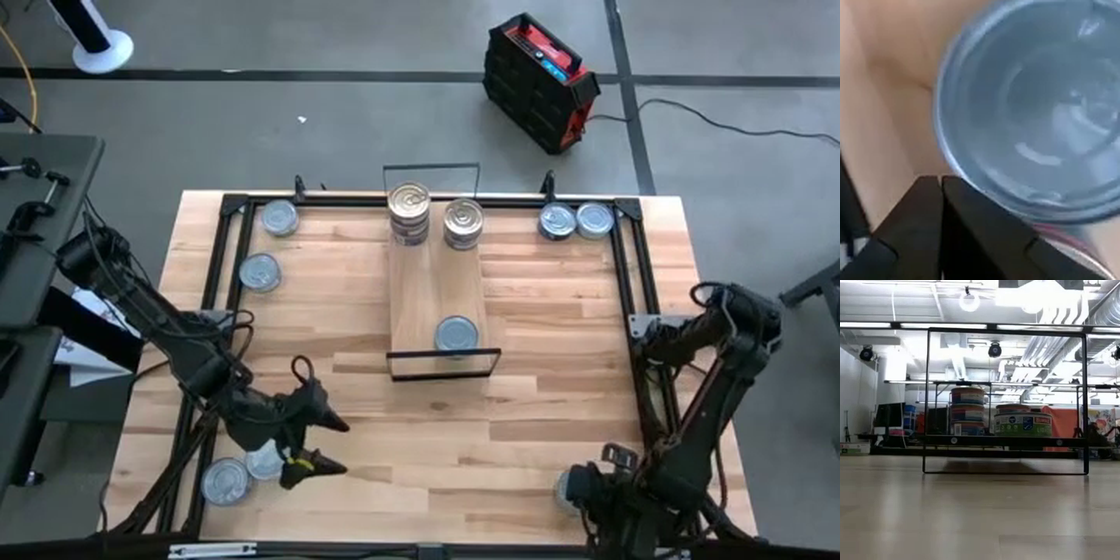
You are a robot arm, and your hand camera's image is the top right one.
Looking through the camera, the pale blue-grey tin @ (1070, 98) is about 164 mm away.
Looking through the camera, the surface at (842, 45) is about 191 mm away.
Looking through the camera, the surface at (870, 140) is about 202 mm away.
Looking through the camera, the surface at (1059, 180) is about 170 mm away.
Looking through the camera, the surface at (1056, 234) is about 180 mm away.
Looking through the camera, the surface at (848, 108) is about 199 mm away.
